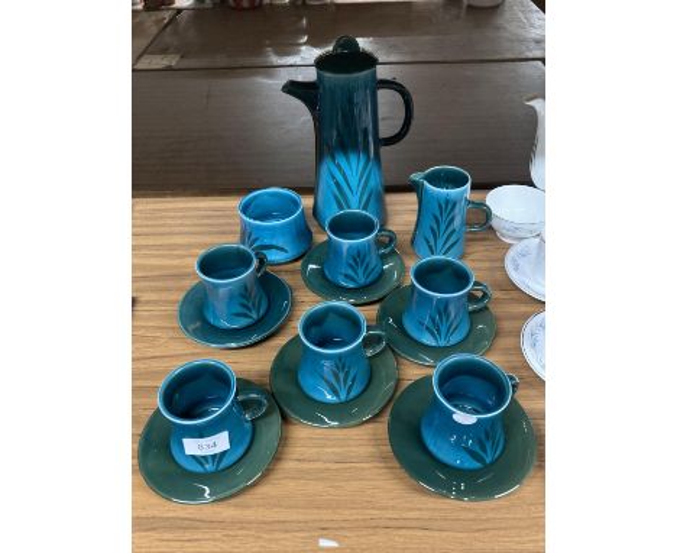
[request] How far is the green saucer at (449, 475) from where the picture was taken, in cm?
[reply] ~89.5 centimeters.
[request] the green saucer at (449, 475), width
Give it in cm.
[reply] ~12.0 centimeters.
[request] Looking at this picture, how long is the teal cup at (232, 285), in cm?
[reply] ~10.1 centimeters.
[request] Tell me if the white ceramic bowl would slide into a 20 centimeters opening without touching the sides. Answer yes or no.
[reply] Yes.
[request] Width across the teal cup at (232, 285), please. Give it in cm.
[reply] ~6.6 centimeters.
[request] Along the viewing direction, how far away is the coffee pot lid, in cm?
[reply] ~108.4 centimeters.
